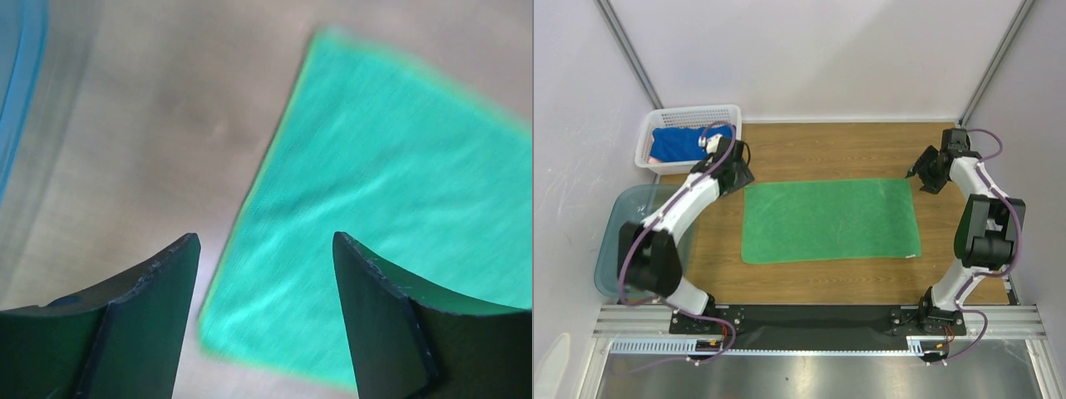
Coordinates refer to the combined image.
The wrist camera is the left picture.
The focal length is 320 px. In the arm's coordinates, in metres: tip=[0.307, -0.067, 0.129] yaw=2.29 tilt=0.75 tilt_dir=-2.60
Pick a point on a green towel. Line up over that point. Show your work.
Green towel: pixel (399, 191)
Spot straight below the gripper: (240, 199)
Offset right in the image ~ 0.142 m
Offset up in the image ~ 0.002 m
Image right, in the arm's axes = (cos(yaw), sin(yaw)) = (cos(2.29), sin(2.29)) = (-0.659, 0.752)
Image up, in the arm's axes = (-sin(yaw), cos(yaw)) = (-0.752, -0.659)
Move = offset right * image right + offset up * image up = 0.142 * (-0.659, 0.752) + 0.002 * (-0.752, -0.659) = (-0.095, 0.105) m
New position = tip + move = (0.307, -0.067) + (-0.095, 0.105) = (0.212, 0.038) m
Distance to move = sqrt((-0.095)**2 + 0.105**2) = 0.142 m
Lined up already (within 0.02 m)? 0.142 >= 0.02, so no
